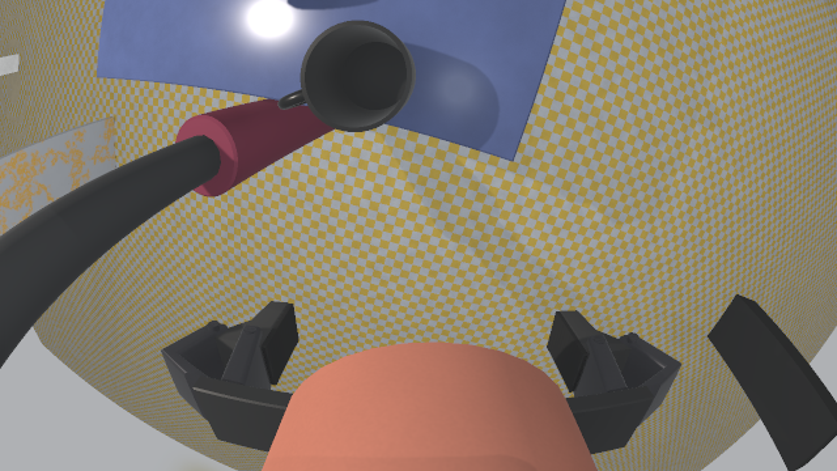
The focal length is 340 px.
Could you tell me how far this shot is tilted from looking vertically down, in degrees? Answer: 27
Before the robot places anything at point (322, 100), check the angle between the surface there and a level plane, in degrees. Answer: 88
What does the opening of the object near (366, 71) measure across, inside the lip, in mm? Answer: 72
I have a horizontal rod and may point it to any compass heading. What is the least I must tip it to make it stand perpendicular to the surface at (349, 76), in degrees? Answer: 90
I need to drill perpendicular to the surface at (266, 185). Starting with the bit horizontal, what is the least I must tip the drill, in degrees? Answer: 90
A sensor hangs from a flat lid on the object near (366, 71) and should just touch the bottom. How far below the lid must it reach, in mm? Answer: 70
